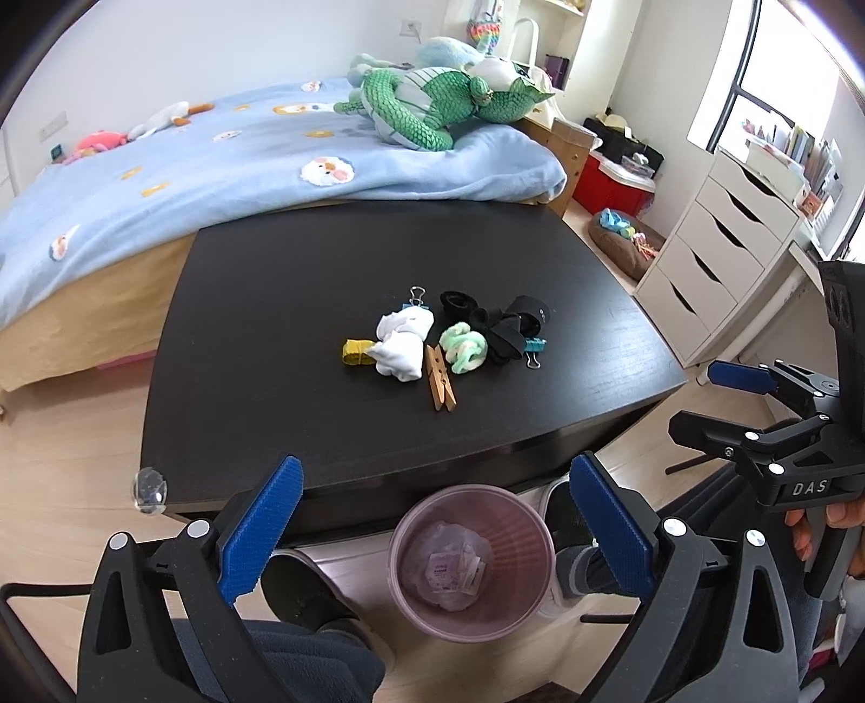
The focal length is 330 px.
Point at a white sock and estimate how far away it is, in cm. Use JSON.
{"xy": [400, 346], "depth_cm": 25.6}
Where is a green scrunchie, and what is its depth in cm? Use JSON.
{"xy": [463, 346], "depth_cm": 26.9}
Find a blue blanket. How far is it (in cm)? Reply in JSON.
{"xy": [217, 179], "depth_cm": 37.7}
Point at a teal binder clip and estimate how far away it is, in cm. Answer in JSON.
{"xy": [536, 346], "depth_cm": 31.1}
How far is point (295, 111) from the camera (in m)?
0.732
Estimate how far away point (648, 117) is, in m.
1.116
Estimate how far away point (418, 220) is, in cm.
43.1
